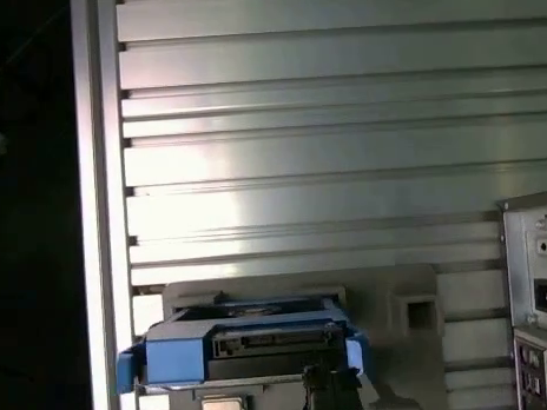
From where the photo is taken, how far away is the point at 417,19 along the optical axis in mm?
383

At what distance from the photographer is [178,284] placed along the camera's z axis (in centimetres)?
36.9

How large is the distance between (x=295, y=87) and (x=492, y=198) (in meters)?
0.184

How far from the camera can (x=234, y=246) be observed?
0.374 metres

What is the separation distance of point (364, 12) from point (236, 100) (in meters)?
0.129

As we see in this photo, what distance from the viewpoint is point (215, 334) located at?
0.749ft

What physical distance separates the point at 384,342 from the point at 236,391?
120mm

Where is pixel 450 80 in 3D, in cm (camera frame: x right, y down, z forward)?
(14.6, -10.2, 37.8)

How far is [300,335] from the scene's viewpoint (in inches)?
8.61

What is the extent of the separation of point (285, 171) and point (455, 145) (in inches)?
5.52

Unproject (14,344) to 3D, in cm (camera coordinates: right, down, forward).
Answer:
(-64.8, 35.1, 118.6)

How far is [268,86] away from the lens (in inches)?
15.11

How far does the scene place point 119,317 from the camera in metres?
0.373

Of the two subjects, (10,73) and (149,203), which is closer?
(149,203)

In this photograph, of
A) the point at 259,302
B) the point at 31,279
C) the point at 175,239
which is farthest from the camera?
the point at 31,279

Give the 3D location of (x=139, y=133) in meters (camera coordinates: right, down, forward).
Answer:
(-0.107, -0.057, 0.384)

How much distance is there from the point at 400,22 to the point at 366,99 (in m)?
0.071

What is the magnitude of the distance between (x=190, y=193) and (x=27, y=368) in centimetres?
105.9

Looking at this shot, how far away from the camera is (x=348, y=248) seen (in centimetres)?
37.1

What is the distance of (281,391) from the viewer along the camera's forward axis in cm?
35.5

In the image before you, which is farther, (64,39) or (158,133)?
(64,39)

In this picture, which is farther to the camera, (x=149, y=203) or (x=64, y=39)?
(x=64, y=39)

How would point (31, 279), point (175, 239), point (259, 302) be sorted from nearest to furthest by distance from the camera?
1. point (259, 302)
2. point (175, 239)
3. point (31, 279)
